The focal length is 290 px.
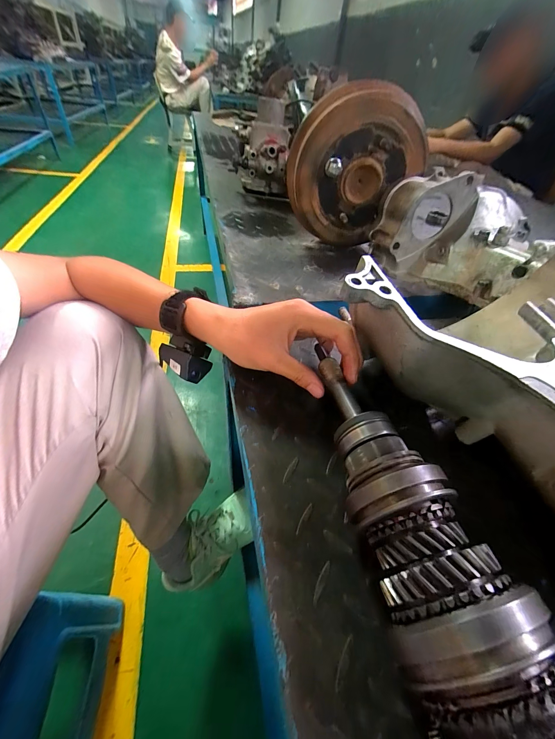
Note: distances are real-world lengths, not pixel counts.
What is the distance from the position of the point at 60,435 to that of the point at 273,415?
247 millimetres

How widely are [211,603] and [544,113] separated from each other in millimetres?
1782

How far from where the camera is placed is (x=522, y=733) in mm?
117

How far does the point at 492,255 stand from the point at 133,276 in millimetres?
469

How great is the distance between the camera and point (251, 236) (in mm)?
575

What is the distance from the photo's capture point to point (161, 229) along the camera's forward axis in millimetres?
2107

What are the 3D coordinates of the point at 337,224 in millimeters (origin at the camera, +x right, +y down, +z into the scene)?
(105, -255, 518)

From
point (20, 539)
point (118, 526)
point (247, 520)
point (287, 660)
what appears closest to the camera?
point (287, 660)

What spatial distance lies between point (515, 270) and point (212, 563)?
666 millimetres

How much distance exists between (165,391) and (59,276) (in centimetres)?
19.3

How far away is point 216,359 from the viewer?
4.268 ft

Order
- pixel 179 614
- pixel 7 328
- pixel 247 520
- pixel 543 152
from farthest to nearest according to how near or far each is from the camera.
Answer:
1. pixel 543 152
2. pixel 179 614
3. pixel 247 520
4. pixel 7 328

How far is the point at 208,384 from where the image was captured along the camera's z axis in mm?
1212

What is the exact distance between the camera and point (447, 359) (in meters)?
0.203

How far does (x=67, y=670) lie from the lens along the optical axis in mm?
629

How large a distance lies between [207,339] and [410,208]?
1.137 feet

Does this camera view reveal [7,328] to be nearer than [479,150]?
Yes

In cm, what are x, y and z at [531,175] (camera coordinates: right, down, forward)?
(100.7, -76.9, 116.8)

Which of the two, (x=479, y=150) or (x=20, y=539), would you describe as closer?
(x=20, y=539)

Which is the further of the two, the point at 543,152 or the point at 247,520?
the point at 543,152

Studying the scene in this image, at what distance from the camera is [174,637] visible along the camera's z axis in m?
0.681

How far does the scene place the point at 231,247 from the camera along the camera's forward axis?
0.527 m

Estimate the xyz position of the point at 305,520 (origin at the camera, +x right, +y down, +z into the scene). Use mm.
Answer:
(21, 116, 227)
